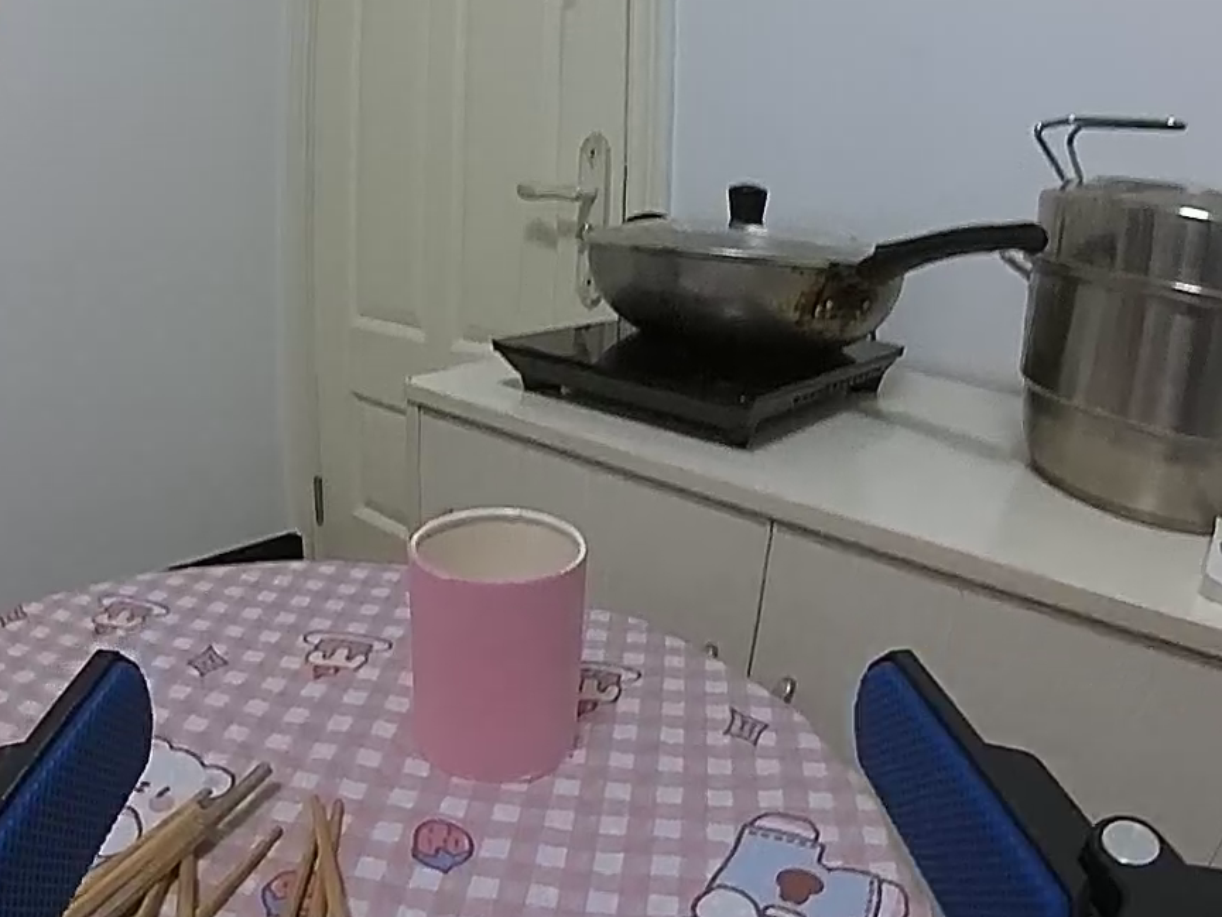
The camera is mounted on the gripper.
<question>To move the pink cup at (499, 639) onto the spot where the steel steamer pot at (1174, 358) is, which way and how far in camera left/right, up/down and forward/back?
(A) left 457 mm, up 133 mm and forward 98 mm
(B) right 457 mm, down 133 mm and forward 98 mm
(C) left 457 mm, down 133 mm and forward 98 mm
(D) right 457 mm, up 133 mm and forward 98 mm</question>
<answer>(D) right 457 mm, up 133 mm and forward 98 mm</answer>
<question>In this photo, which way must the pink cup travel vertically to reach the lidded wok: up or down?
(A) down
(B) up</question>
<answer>(B) up</answer>
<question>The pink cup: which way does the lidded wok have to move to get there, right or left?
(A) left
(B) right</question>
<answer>(A) left</answer>
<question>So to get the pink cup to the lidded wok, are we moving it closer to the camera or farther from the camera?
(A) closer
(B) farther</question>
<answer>(B) farther</answer>
